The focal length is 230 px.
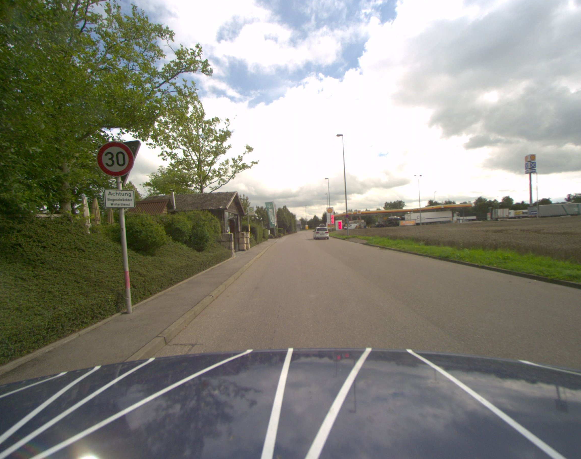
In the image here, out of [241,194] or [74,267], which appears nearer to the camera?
[74,267]

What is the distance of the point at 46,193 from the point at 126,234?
5.22 ft

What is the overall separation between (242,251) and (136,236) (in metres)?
10.4

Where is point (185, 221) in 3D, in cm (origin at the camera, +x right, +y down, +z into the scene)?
(-384, -29, 846)

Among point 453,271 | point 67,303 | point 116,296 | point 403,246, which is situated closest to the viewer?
point 67,303

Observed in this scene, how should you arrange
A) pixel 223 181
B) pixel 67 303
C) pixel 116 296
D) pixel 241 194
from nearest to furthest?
pixel 67 303 → pixel 116 296 → pixel 223 181 → pixel 241 194

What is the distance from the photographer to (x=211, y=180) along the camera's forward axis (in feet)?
87.7

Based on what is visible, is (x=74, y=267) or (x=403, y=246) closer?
(x=74, y=267)

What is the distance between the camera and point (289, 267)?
1007 centimetres

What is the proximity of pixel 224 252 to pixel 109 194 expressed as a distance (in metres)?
19.6

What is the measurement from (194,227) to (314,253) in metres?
7.75

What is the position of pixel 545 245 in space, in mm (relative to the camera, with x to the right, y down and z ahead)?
(9166, 595, 8273)

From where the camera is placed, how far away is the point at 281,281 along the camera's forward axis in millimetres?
7552

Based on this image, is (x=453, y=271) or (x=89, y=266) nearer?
(x=89, y=266)

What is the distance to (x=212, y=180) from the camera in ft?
80.1

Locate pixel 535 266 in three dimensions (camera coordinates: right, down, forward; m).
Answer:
(7.33, 1.10, 6.86)

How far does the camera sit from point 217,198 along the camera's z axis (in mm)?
13567

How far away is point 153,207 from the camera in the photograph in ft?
30.3

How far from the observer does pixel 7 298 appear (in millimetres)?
3035

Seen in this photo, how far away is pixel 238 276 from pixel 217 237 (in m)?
2.66

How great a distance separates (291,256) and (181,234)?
6834 mm

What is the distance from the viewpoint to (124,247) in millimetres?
6004

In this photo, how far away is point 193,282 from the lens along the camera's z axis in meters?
6.96
